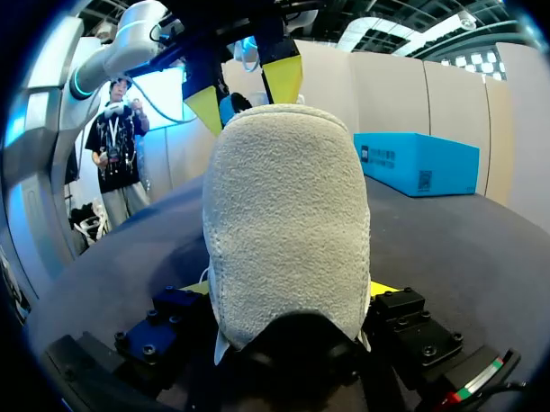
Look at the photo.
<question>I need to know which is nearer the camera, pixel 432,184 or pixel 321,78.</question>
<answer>pixel 432,184</answer>
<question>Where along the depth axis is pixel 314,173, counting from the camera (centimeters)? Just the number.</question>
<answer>5.9</answer>
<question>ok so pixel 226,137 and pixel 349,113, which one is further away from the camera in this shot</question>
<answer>pixel 349,113</answer>
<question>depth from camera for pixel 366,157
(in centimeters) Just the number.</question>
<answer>53.7</answer>
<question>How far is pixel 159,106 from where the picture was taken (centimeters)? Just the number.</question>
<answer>148.4</answer>
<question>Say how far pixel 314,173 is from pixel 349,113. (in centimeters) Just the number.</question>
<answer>183.5</answer>
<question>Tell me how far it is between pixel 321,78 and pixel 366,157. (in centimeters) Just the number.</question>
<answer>131.2</answer>
